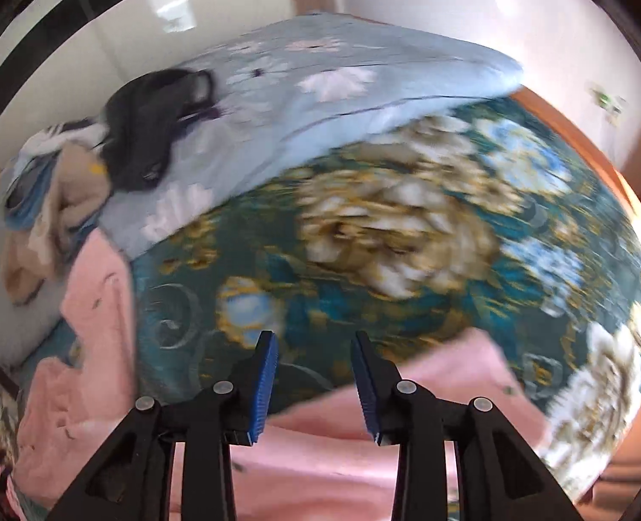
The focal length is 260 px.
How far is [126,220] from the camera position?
0.997 ft

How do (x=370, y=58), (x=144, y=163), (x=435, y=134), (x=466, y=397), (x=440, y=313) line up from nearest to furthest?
(x=466, y=397)
(x=440, y=313)
(x=144, y=163)
(x=435, y=134)
(x=370, y=58)

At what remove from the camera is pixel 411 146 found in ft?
1.099

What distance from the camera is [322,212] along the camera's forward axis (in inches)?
11.83

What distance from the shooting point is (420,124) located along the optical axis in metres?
0.356

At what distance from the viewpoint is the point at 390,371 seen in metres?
0.086

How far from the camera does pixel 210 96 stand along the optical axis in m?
0.384

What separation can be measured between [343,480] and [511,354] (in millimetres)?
201

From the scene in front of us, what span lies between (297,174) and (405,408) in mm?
316

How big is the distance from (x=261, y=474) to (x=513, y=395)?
0.255 metres

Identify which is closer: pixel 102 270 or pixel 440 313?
pixel 440 313

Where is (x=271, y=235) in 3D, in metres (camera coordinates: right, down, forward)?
(-0.057, -0.029, 0.298)

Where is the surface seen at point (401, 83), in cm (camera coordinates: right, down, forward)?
(12.3, -26.7, 31.4)

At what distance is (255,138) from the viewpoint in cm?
30.5

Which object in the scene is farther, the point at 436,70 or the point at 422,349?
the point at 436,70

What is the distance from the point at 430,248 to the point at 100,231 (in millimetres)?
460

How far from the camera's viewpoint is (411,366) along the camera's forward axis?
8.33 inches

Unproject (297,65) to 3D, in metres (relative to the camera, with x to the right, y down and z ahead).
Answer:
(-0.048, -0.440, 0.467)

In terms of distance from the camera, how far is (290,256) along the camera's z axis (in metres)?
0.281

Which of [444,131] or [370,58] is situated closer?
[444,131]

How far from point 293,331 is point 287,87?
34.6cm

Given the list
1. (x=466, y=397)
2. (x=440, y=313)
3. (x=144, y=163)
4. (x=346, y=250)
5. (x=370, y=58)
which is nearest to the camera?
(x=466, y=397)

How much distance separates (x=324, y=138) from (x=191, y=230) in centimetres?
21.5
